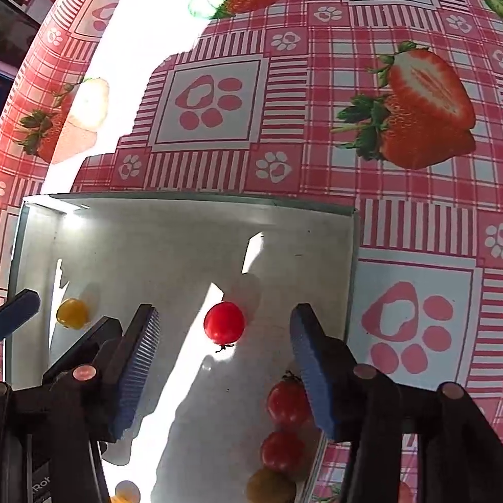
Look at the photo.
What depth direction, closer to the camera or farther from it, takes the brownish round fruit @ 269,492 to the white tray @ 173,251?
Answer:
farther
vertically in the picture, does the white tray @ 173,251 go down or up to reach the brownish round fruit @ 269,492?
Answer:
down
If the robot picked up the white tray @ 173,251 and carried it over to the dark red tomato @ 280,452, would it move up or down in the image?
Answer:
down
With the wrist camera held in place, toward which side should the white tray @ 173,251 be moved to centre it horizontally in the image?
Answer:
right
